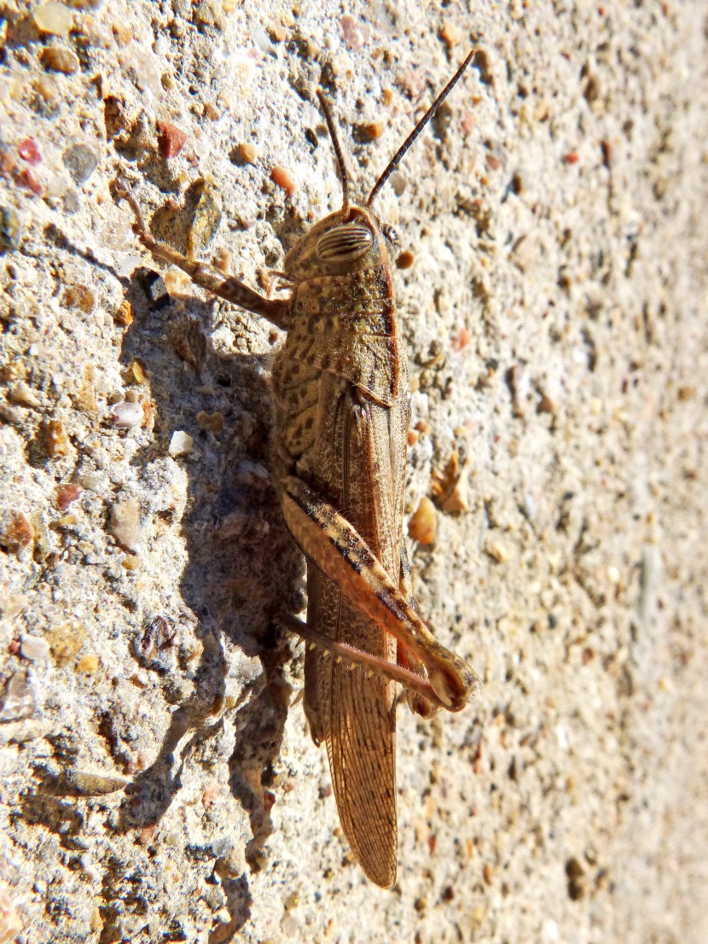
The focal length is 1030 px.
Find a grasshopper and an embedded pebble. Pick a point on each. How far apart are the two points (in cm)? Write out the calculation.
Grasshopper: at (350, 498), depth: about 9.1 cm
Embedded pebble: at (205, 218), depth: about 9.0 cm
Difference across the image: about 2.8 cm
Depth difference = 9.1 - 9.0 = 0.1 cm
Total distance = sqrt(difference across the image^2 + depth difference^2) = sqrt(2.8^2 + 0.1^2) = 2.8 cm
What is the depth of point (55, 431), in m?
0.078
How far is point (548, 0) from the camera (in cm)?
12.2
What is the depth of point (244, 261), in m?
0.094
